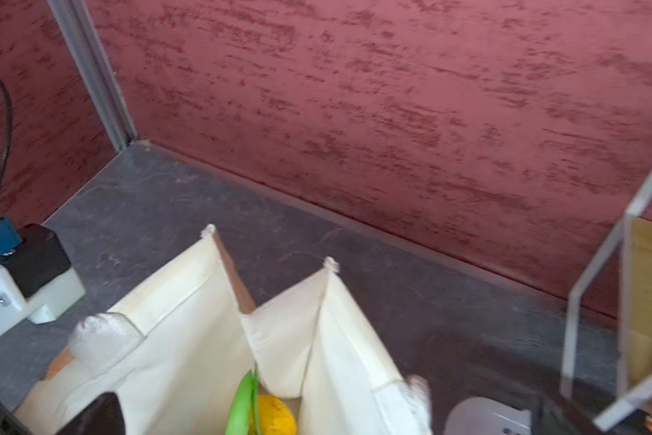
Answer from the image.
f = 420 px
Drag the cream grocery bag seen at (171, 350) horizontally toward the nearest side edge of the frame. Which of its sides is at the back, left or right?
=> right
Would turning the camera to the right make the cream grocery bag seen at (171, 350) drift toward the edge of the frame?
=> yes
